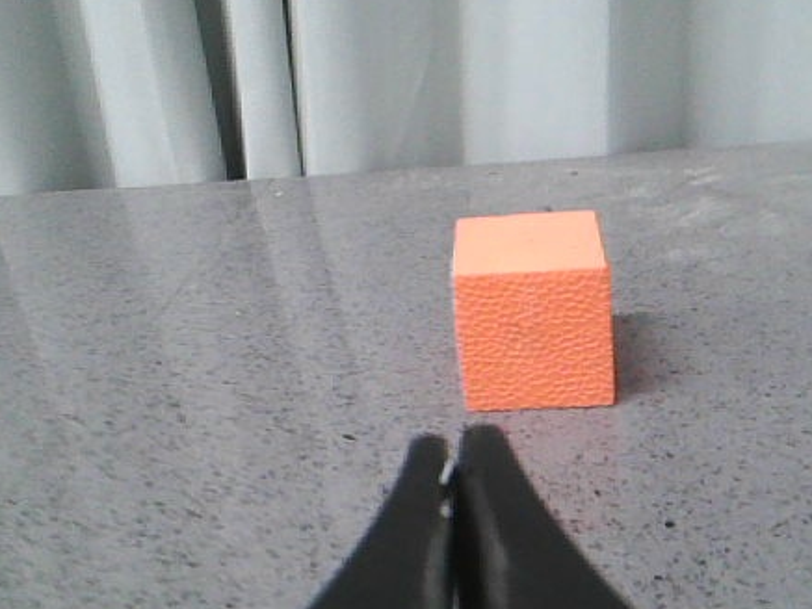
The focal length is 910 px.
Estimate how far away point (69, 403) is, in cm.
39.9
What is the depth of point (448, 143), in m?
0.70
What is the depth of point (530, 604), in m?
0.07
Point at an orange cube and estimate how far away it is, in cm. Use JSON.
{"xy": [530, 272], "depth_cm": 33.9}
